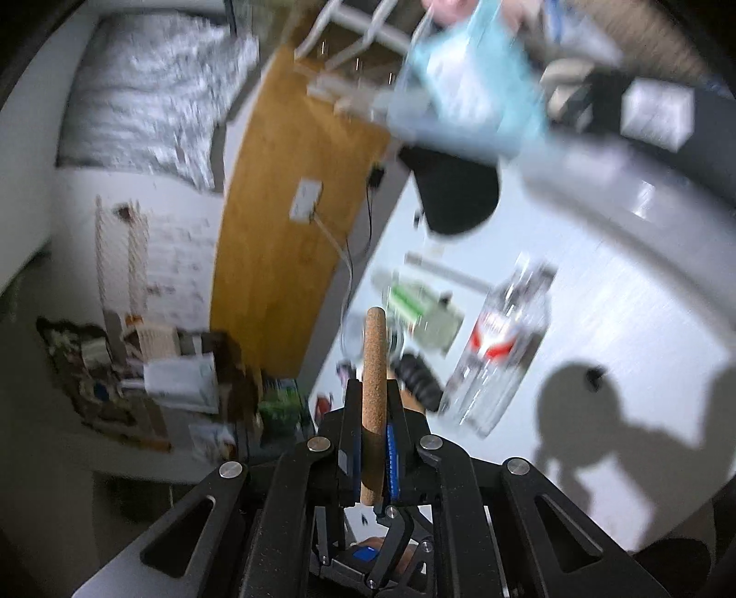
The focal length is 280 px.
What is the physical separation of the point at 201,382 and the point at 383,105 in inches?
52.65

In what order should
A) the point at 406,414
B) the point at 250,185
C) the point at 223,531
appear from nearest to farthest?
the point at 223,531 < the point at 406,414 < the point at 250,185

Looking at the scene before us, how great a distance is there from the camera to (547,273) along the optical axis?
0.919ft

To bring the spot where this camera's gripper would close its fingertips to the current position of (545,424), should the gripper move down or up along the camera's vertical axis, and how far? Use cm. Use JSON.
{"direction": "down", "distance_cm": 8.6}

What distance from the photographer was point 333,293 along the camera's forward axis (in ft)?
4.157

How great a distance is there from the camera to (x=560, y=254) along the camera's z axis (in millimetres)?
265

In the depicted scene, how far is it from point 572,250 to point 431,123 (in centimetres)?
21.2

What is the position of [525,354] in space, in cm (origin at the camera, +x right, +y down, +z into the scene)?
(18.2, 4.5, 30.0)

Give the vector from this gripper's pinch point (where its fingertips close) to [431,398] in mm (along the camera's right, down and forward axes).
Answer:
(85, 79, 257)

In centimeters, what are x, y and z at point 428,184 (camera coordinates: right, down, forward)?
(8.7, -20.3, 39.8)

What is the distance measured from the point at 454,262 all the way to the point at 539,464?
307 millimetres

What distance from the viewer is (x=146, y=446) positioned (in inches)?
60.82

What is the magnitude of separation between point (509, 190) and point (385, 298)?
257 millimetres

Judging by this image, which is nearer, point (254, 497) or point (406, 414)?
point (254, 497)

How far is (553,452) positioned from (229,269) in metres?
1.225

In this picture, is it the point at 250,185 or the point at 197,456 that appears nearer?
the point at 250,185

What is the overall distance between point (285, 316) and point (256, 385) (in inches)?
18.29

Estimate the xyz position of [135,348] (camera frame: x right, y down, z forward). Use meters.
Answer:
(-1.201, 0.164, 1.074)

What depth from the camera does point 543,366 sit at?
277mm

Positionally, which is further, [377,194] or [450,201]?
[377,194]

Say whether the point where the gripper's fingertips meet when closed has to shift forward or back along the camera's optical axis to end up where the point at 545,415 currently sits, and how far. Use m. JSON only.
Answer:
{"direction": "forward", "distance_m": 0.135}

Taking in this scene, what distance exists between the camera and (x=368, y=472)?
0.087 m

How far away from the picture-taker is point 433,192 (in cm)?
39.6

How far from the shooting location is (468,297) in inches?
15.15

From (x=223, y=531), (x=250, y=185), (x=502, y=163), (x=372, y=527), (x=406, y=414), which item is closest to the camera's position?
(x=223, y=531)

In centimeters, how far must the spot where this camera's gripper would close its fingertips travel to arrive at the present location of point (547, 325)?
24.9

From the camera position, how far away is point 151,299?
101.3 cm
